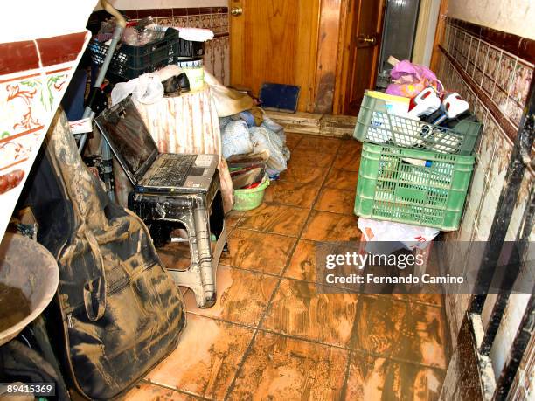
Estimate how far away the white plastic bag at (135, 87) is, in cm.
200.6
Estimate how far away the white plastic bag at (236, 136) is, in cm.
280.1
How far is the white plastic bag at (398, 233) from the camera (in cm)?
190.8
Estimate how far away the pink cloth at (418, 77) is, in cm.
184.3
